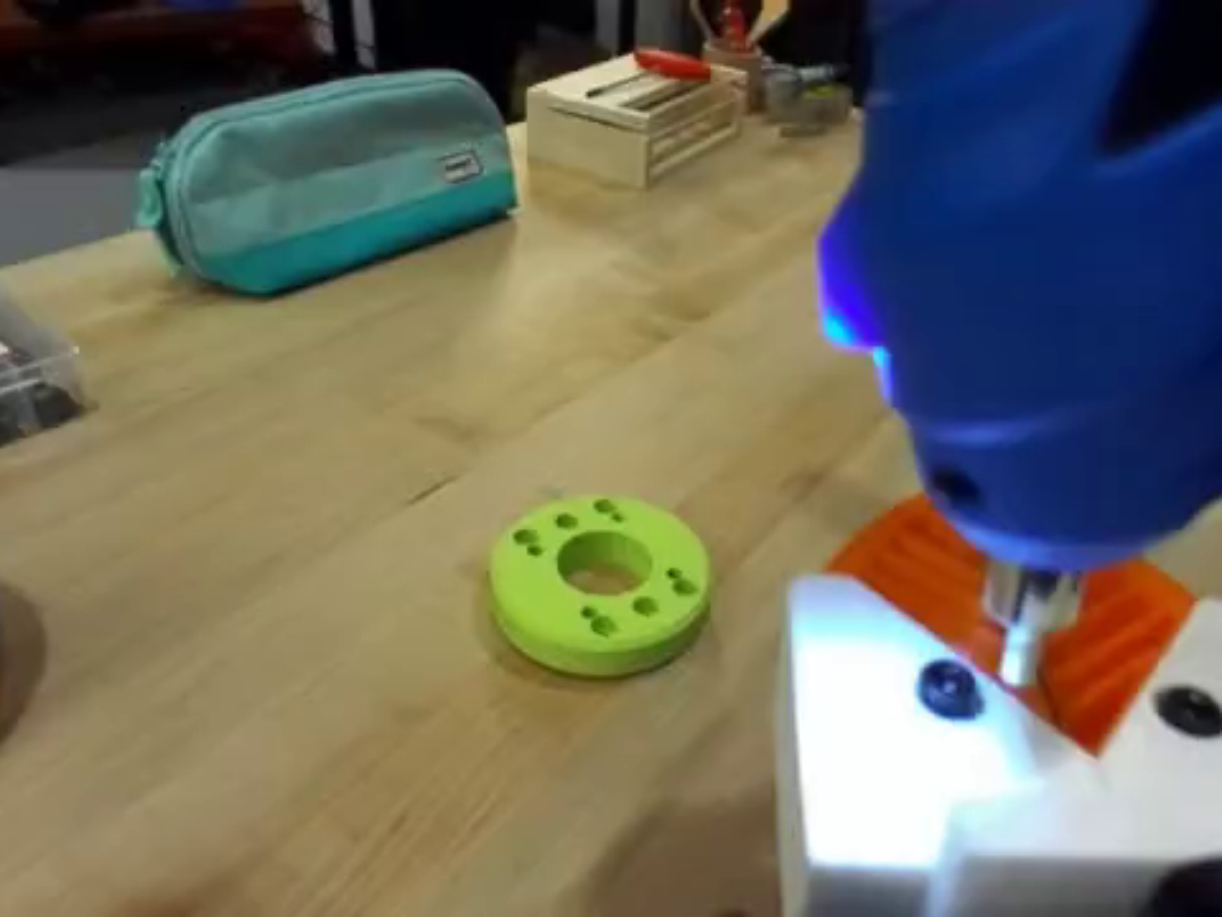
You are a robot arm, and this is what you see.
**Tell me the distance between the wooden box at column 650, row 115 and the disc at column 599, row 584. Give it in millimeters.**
447 millimeters

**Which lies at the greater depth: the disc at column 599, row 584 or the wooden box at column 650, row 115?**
the wooden box

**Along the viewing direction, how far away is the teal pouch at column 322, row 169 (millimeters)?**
532 millimeters

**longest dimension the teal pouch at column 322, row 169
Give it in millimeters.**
222 millimeters

